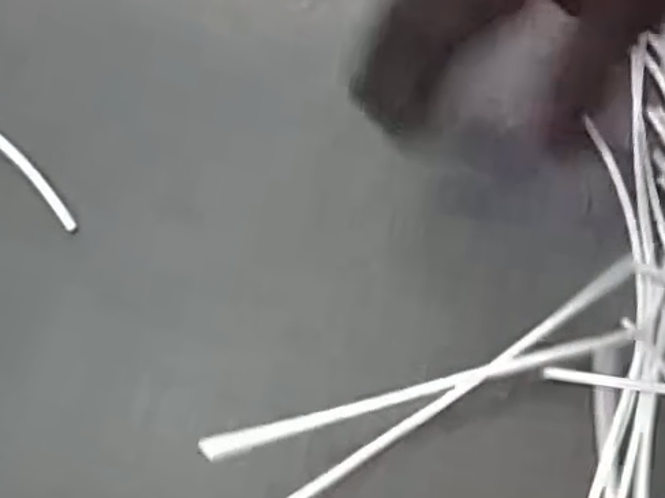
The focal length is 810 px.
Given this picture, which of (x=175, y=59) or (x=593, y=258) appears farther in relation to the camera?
(x=175, y=59)

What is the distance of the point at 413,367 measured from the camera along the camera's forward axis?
1.292ft

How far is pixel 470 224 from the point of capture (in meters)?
0.381

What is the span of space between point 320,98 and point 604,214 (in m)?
0.155

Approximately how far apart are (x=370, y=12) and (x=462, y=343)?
0.581ft

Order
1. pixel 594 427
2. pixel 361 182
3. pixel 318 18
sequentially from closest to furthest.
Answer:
1. pixel 594 427
2. pixel 361 182
3. pixel 318 18

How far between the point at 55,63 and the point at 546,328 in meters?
0.291

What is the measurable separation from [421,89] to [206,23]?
0.618ft

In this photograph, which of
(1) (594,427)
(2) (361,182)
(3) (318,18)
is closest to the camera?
(1) (594,427)

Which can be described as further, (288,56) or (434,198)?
(288,56)

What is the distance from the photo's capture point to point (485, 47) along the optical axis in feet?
0.933

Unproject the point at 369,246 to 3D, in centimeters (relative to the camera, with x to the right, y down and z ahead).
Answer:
(2.0, -0.2, 39.2)

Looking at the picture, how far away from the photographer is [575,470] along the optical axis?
1.143ft

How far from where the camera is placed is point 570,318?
0.359 m

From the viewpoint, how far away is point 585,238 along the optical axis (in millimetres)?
370

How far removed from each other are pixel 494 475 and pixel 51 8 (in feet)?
1.092

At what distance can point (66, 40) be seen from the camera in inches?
17.76

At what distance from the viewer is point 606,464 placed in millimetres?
341

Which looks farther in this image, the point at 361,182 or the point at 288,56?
the point at 288,56

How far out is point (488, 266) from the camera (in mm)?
384

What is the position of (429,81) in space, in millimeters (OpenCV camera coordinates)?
(37, -63, 297)

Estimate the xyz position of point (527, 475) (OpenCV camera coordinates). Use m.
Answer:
(0.087, 0.098, 0.353)

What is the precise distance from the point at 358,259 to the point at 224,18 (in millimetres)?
159
